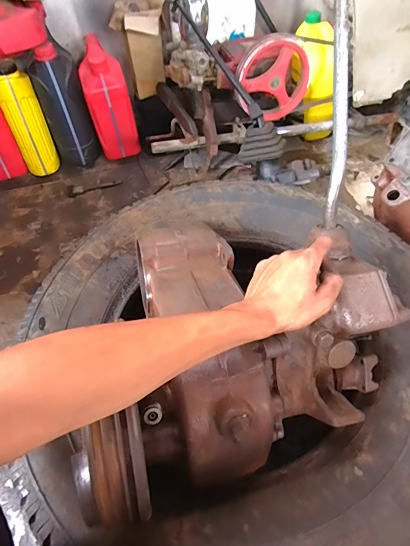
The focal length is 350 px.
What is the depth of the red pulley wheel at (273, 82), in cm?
86.6
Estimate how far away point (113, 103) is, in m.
0.963
